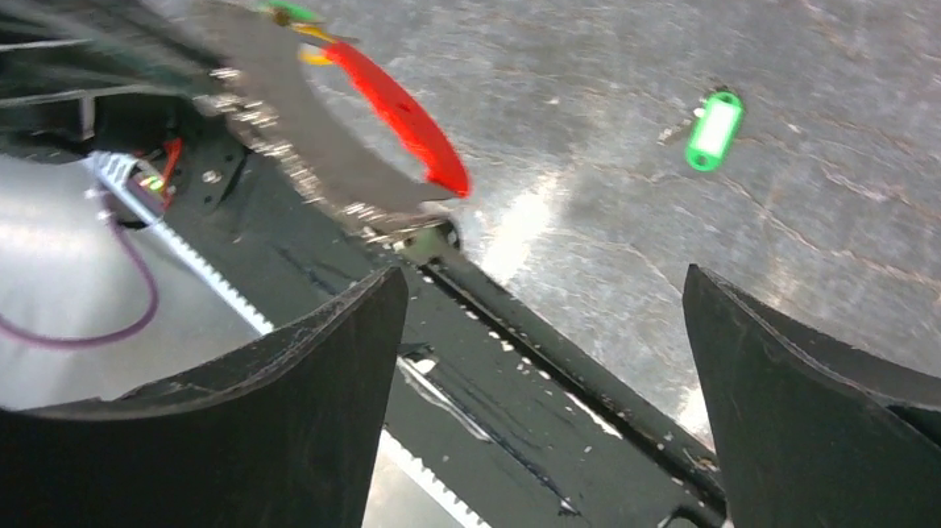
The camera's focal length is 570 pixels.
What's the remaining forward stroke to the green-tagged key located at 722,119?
Around 17.7 centimetres forward.
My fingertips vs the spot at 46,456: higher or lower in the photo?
In the photo, the fingertips appear higher than the spot at 46,456.
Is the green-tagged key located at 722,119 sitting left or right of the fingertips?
Right, judging by the image.
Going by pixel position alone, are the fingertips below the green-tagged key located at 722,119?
Yes.
